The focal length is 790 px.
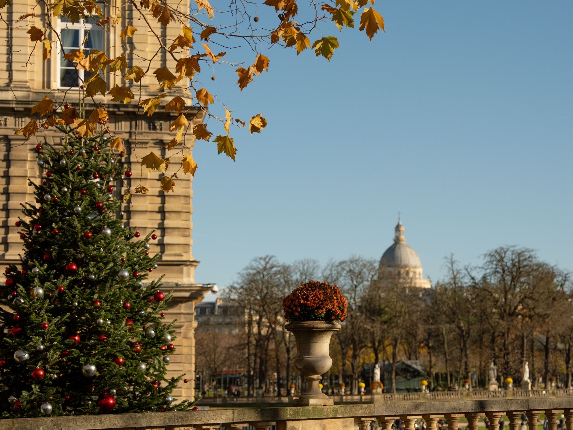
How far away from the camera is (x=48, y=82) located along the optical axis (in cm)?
2549

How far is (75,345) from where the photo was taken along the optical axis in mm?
13501

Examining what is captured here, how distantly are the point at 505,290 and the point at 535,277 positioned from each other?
2870 mm

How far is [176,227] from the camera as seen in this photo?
2537 cm

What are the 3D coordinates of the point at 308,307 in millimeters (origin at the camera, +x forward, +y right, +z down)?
(9039, 251, 1046)

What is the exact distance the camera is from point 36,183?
2496 cm

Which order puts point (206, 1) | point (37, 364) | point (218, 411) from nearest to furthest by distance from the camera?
1. point (218, 411)
2. point (206, 1)
3. point (37, 364)

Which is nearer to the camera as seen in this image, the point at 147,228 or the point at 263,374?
the point at 147,228

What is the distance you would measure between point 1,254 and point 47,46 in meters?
17.4

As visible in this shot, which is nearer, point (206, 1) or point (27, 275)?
point (206, 1)

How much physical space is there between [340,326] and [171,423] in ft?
7.57

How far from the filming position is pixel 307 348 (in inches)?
358

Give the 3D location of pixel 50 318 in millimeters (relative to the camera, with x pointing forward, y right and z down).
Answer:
(13292, -3932, 1722)

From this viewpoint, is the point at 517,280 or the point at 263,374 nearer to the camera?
the point at 517,280

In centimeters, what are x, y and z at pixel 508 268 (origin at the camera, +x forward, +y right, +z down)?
(5913, 1649, 394)

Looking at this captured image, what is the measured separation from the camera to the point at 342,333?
71708 millimetres

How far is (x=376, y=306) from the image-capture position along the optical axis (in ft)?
234

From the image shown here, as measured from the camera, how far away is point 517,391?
51.6 meters

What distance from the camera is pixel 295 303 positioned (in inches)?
357

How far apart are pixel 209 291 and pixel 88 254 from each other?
37.3 ft

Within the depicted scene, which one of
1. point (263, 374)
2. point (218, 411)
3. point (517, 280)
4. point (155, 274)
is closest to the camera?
point (218, 411)

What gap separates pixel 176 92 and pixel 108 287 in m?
11.6

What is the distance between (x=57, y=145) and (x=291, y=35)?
17.9 meters
